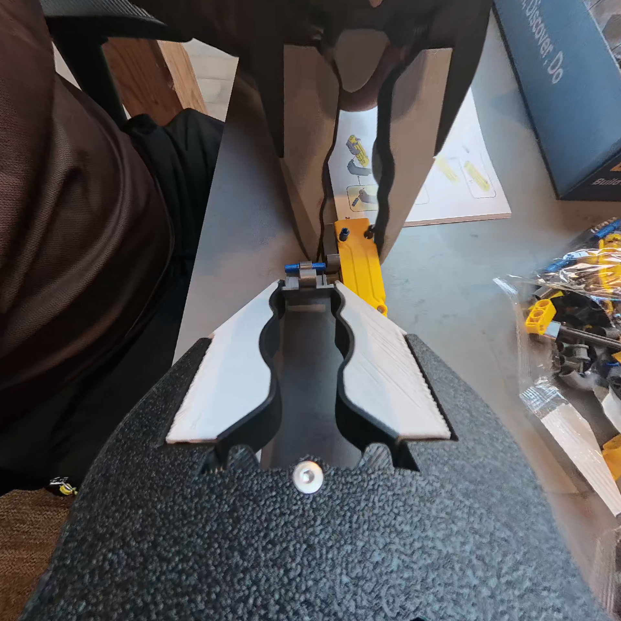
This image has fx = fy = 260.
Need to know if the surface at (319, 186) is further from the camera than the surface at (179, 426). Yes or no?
Yes
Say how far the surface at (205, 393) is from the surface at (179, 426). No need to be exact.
About 1 centimetre
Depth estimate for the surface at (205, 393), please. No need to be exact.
About 7 centimetres
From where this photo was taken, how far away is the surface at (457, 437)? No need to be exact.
About 6 centimetres
